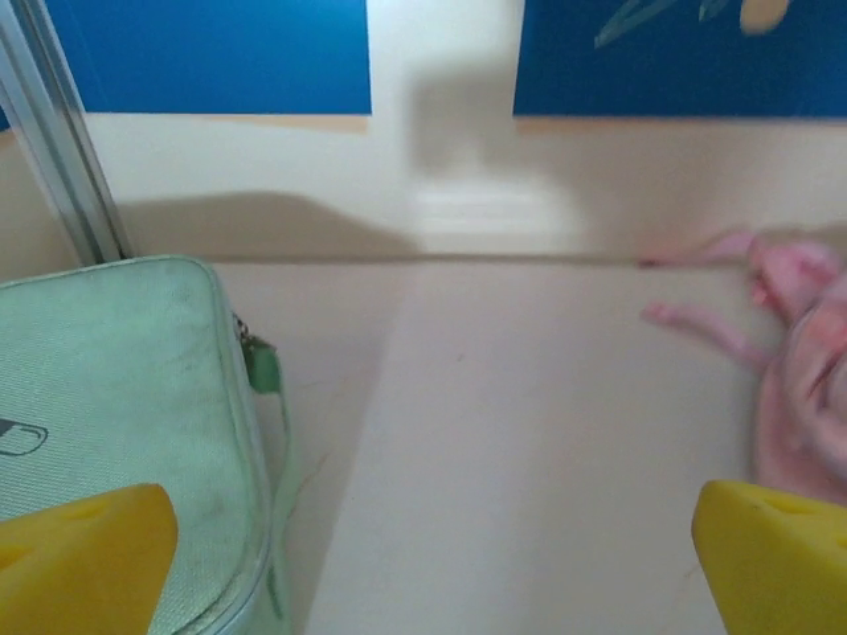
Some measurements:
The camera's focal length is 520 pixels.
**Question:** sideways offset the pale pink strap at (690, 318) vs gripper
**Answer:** 21.8 cm to the right

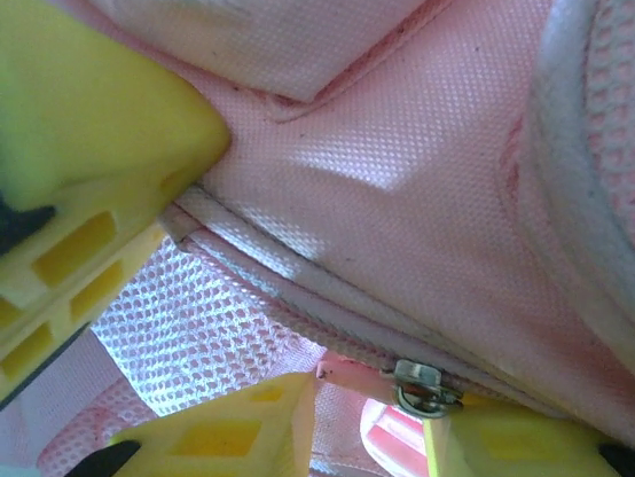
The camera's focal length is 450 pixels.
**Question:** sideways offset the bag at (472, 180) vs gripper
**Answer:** 1.6 cm to the right

